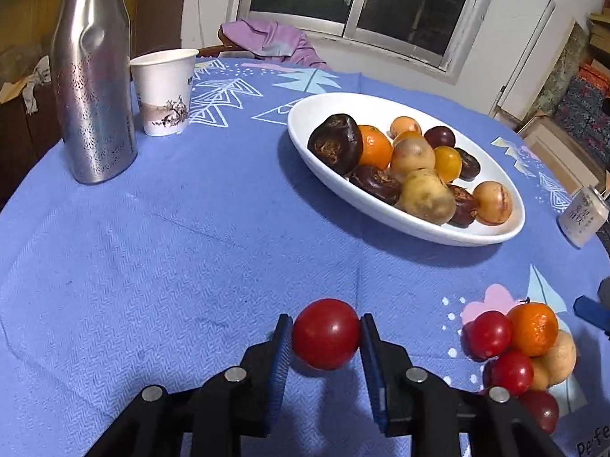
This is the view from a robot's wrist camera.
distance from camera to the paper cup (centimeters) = 17.9
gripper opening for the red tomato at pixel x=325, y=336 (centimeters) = 2.9
